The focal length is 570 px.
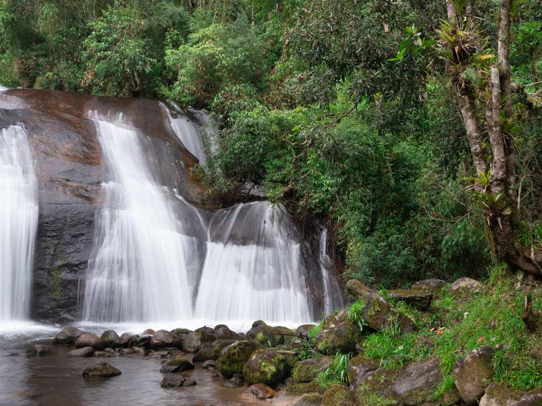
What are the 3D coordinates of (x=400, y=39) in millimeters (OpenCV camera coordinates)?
(1987, -2497, 8614)

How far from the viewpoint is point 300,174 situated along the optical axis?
1365 centimetres

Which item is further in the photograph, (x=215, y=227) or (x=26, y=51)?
(x=26, y=51)

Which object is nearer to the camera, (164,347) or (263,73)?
(164,347)

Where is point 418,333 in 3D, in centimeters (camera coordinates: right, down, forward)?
(193, 171, 736)

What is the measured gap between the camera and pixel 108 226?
523 inches

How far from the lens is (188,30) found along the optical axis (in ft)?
70.8

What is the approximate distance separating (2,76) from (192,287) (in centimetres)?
1427

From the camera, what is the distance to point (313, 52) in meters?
9.17

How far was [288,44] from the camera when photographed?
10753 mm

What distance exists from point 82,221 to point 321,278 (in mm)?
5692

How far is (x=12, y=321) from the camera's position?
40.1 feet

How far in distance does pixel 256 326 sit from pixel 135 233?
171 inches

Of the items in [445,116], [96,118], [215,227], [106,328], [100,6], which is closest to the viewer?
[445,116]

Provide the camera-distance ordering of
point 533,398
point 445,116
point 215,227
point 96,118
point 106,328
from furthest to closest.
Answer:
point 96,118 → point 215,227 → point 106,328 → point 445,116 → point 533,398

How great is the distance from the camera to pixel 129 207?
1393 cm

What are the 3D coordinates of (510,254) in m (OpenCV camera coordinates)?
(2.65, 0.57, 6.20)

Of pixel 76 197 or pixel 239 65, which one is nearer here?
pixel 76 197

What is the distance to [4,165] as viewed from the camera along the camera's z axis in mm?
13888

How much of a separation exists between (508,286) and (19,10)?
19946mm

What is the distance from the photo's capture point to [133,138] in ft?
53.5

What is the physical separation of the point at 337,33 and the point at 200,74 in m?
9.96

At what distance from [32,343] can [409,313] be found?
22.4 feet
